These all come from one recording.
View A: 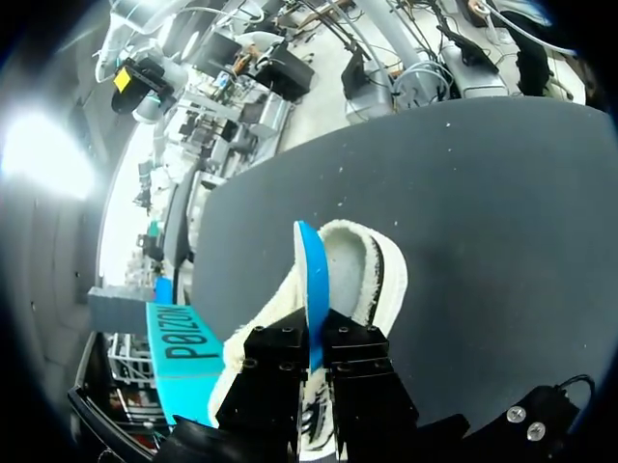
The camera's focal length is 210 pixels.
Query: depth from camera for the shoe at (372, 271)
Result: 11.8 centimetres
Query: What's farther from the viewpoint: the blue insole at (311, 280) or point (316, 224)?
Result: point (316, 224)
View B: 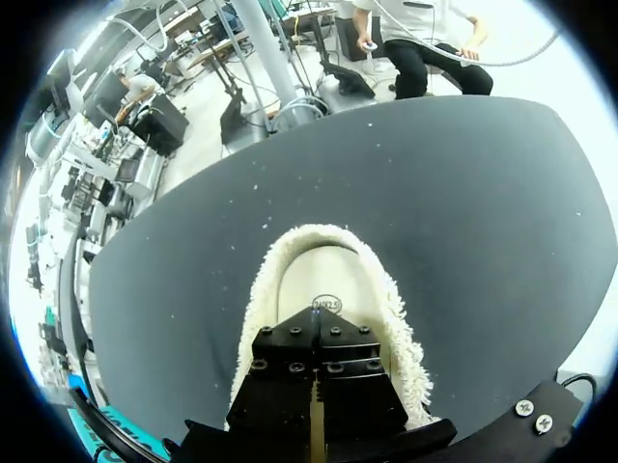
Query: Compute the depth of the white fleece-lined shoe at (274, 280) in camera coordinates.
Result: 11.0 centimetres
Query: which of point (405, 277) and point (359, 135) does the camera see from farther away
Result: point (359, 135)
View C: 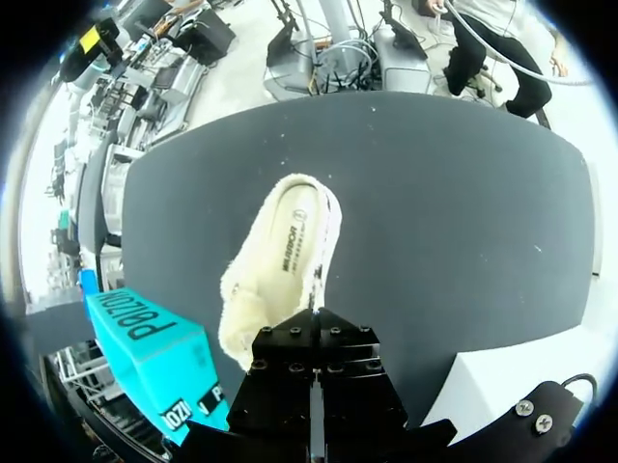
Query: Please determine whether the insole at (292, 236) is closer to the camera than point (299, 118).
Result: yes
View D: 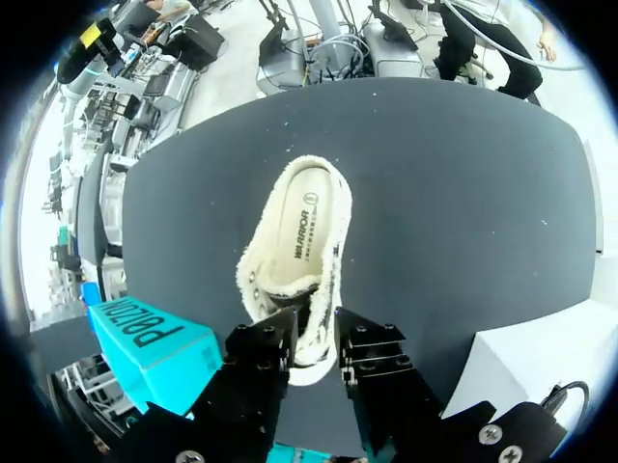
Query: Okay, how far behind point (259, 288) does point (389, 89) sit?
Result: 4.8 centimetres
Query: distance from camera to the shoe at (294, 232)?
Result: 19.0 centimetres
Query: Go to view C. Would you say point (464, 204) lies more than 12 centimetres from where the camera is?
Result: yes
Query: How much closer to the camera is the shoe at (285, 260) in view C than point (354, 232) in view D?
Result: 4.4 centimetres
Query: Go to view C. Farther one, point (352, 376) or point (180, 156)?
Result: point (180, 156)
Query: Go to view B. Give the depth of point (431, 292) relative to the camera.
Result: 11.9 centimetres
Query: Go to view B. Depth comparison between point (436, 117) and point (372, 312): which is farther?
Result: point (436, 117)
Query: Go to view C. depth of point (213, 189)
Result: 28.1 centimetres
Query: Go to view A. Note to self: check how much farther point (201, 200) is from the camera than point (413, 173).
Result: 97.4 centimetres
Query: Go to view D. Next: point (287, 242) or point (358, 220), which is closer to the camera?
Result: point (287, 242)
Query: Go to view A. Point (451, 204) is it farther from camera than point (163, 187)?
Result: no
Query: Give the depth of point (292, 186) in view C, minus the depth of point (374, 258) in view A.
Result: 7.8 centimetres
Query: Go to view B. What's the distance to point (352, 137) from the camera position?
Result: 17.2 centimetres
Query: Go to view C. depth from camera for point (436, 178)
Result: 19.7 centimetres
